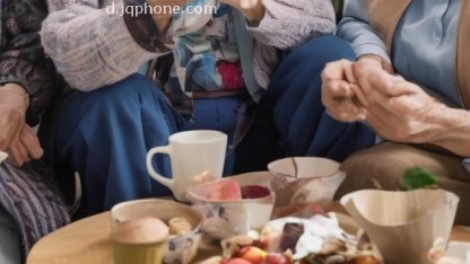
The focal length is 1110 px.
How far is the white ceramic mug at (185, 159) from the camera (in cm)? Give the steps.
Opposite edges: (145, 162), (225, 162)
Physical span ≈ 12.0 cm
Apparent span = 225 - 145 = 80 px
Distance from the camera = focal length · physical span / apparent span = 1110 · 12.0 / 80 = 166.5 cm
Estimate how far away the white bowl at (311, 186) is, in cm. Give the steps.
Opposite edges: (271, 184), (345, 176)
Physical span ≈ 11.0 cm
Apparent span = √((345 - 271)² + (184 - 176)²) = 74 px
Distance from the camera = focal length · physical span / apparent span = 1110 · 11.0 / 74 = 165.0 cm
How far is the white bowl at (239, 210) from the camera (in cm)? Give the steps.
Opposite edges: (193, 208), (272, 187)
Physical span ≈ 11.3 cm
Apparent span = √((272 - 193)² + (208 - 187)²) = 82 px
Distance from the camera = focal length · physical span / apparent span = 1110 · 11.3 / 82 = 153.0 cm
